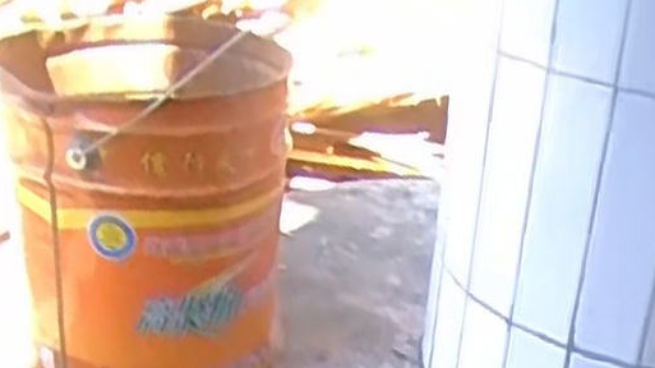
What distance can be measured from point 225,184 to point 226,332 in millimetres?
161

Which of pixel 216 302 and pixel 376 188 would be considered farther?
pixel 376 188

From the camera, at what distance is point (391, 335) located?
1224mm

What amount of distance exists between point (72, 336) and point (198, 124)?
27.1 centimetres

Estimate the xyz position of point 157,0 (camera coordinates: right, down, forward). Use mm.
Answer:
(-440, -476, 2681)

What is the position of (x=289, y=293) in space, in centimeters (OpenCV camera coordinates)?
(-4.8, 13.8, 128.1)

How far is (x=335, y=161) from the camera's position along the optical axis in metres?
2.287

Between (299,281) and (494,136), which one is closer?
(494,136)

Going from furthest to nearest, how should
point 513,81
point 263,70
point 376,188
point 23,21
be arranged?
point 23,21 → point 376,188 → point 263,70 → point 513,81

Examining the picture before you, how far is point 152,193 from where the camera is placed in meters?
0.964

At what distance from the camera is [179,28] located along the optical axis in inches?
48.51

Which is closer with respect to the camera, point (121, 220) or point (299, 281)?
point (121, 220)

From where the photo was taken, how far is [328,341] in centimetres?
119.6

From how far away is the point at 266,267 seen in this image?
3.546 ft

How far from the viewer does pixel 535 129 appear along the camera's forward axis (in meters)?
0.847

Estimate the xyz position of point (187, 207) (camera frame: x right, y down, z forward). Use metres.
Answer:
(-0.132, 0.022, 0.966)

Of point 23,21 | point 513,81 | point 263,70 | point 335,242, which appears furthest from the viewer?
point 23,21

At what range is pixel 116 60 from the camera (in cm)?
119.2

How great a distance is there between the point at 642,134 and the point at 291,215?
86.9 cm

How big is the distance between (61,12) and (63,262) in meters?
1.622

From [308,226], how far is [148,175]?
1.827 feet

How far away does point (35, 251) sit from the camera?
1.030 m

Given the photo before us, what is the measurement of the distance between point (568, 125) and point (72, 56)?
621 mm
